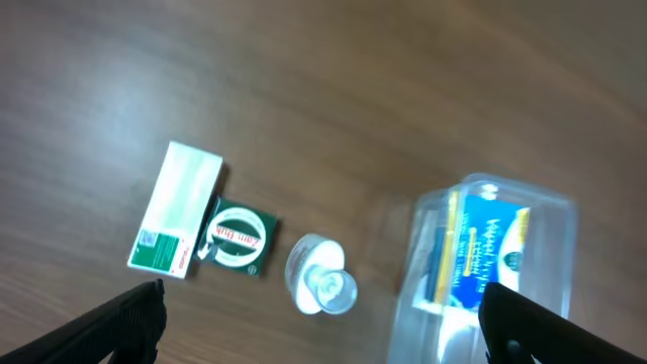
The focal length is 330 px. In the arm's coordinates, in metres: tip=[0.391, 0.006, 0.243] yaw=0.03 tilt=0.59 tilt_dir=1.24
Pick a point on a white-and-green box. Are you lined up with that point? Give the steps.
White-and-green box: at (169, 229)
Where the gripper would land: (268, 236)
Error right in the picture ~ -0.092 m
Error up in the picture ~ 0.008 m
Picture right, in the arm's axes = (cos(yaw), sin(yaw)) = (cos(0.03), sin(0.03)) = (1.000, 0.030)
Picture up, in the arm's axes = (-sin(yaw), cos(yaw)) = (-0.030, 1.000)
Move = error right * picture right + error up * picture up = -0.092 * (1.000, 0.030) + 0.008 * (-0.030, 1.000) = (-0.092, 0.005) m
Goal = tip + move = (0.391, 0.006) + (-0.092, 0.005) = (0.299, 0.011) m
Length of the move = sqrt((-0.092)**2 + 0.005**2) = 0.092 m
Lined up (within 0.02 m)? 0.092 >= 0.02, so no
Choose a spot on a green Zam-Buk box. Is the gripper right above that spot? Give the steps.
Green Zam-Buk box: at (237, 237)
Where the gripper would land: (268, 236)
Error right in the picture ~ -0.030 m
Error up in the picture ~ 0.000 m
Picture right, in the arm's axes = (cos(yaw), sin(yaw)) = (cos(0.03), sin(0.03)) = (1.000, 0.030)
Picture up, in the arm's axes = (-sin(yaw), cos(yaw)) = (-0.030, 1.000)
Move = error right * picture right + error up * picture up = -0.030 * (1.000, 0.030) + 0.000 * (-0.030, 1.000) = (-0.030, -0.001) m
Goal = tip + move = (0.391, 0.006) + (-0.030, -0.001) = (0.361, 0.005) m
Length of the move = sqrt((-0.030)**2 + (-0.001)**2) = 0.030 m
Lined up (within 0.02 m)? 0.030 >= 0.02, so no
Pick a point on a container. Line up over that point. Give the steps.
Container: at (492, 233)
Where the gripper would land: (268, 236)
Error right in the picture ~ 0.210 m
Error up in the picture ~ 0.007 m
Picture right, in the arm's axes = (cos(yaw), sin(yaw)) = (cos(0.03), sin(0.03)) = (1.000, 0.030)
Picture up, in the arm's axes = (-sin(yaw), cos(yaw)) = (-0.030, 1.000)
Move = error right * picture right + error up * picture up = 0.210 * (1.000, 0.030) + 0.007 * (-0.030, 1.000) = (0.210, 0.013) m
Goal = tip + move = (0.391, 0.006) + (0.210, 0.013) = (0.601, 0.019) m
Length of the move = sqrt(0.210**2 + 0.013**2) = 0.210 m
Lined up already (within 0.02 m)? 0.210 >= 0.02, so no
